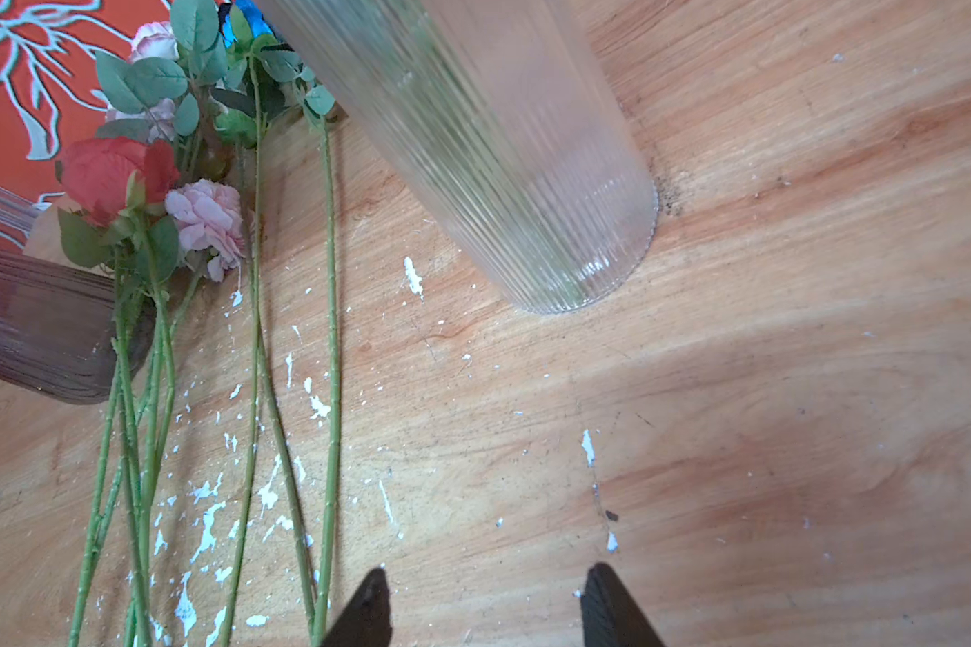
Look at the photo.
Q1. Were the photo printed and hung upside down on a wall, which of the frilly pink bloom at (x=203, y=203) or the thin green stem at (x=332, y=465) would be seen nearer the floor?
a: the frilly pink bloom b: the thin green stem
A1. a: the frilly pink bloom

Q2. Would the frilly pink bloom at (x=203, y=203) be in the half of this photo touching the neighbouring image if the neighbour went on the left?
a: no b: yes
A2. b: yes

